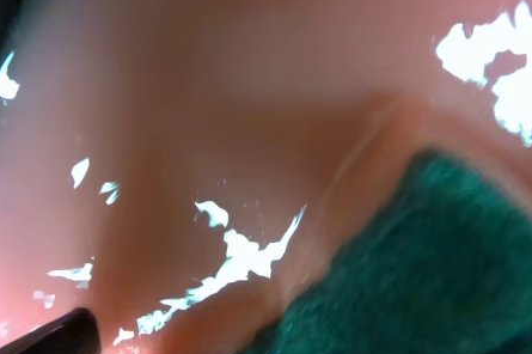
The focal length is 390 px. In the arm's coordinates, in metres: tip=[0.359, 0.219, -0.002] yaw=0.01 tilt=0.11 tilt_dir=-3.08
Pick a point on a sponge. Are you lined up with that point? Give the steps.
Sponge: pixel (453, 300)
Going straight down, the gripper lands at: (281, 331)
Gap right in the picture ≈ 0.038 m
Gap up in the picture ≈ 0.015 m
Picture right, in the arm's axes = (cos(yaw), sin(yaw)) = (cos(0.01), sin(0.01)) = (1.000, 0.010)
Picture up, in the arm's axes = (-sin(yaw), cos(yaw)) = (-0.010, 1.000)
Move = gap right × picture right + gap up × picture up = 0.038 × (1.000, 0.010) + 0.015 × (-0.010, 1.000) = (0.038, 0.015) m
Goal = tip + move = (0.359, 0.219) + (0.038, 0.015) = (0.397, 0.234) m
Length of the move = √(0.038² + 0.015²) = 0.041 m
Lined up (within 0.02 m)? 0.041 ≥ 0.02, so no
